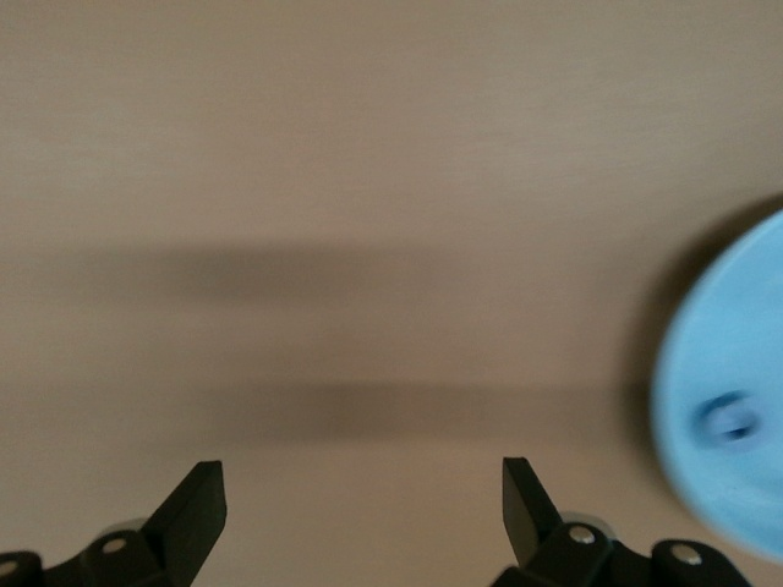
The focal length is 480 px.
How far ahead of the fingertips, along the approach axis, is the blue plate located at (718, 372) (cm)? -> 8.1
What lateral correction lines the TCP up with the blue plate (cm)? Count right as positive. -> +18.1
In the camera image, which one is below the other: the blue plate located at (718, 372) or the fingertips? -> the fingertips
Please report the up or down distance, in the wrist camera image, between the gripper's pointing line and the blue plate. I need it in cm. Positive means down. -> -1.0
